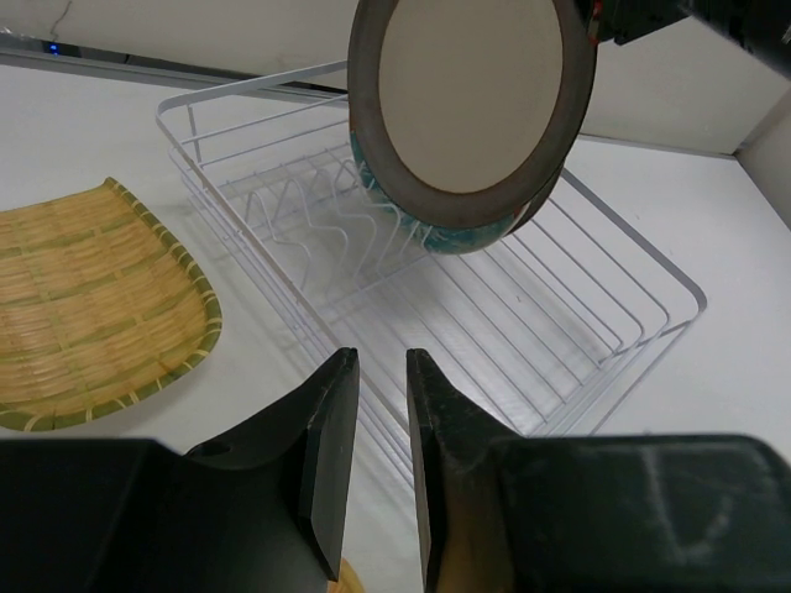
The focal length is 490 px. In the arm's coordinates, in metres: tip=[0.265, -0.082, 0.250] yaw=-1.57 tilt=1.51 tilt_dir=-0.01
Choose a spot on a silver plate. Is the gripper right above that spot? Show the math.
Silver plate: at (464, 105)
Going straight down, the gripper lands at: (305, 521)
Gap right in the picture ≈ 0.067 m
Gap up in the picture ≈ 0.239 m
Picture right, in the arm's axes = (cos(yaw), sin(yaw)) = (cos(-1.57), sin(-1.57)) = (0.001, -1.000)
Picture up, in the arm's axes = (-sin(yaw), cos(yaw)) = (1.000, 0.001)
Move = gap right × picture right + gap up × picture up = 0.067 × (0.001, -1.000) + 0.239 × (1.000, 0.001) = (0.239, -0.067) m
Goal = tip + move = (0.265, -0.082) + (0.239, -0.067) = (0.504, -0.149) m
Length of the move = √(0.239² + (-0.067)²) = 0.248 m
Lined up (within 0.02 m)? 0.248 ≥ 0.02, so no
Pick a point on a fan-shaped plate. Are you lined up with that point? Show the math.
Fan-shaped plate: at (93, 309)
Going straight down, the gripper lands at: (305, 521)
Gap right in the picture ≈ -0.185 m
Gap up in the picture ≈ 0.146 m
Picture right, in the arm's axes = (cos(yaw), sin(yaw)) = (cos(-1.57), sin(-1.57)) = (0.001, -1.000)
Picture up, in the arm's axes = (-sin(yaw), cos(yaw)) = (1.000, 0.001)
Move = gap right × picture right + gap up × picture up = -0.185 × (0.001, -1.000) + 0.146 × (1.000, 0.001) = (0.146, 0.185) m
Goal = tip + move = (0.265, -0.082) + (0.146, 0.185) = (0.411, 0.103) m
Length of the move = √(0.146² + 0.185²) = 0.236 m
Lined up (within 0.02 m)? 0.236 ≥ 0.02, so no
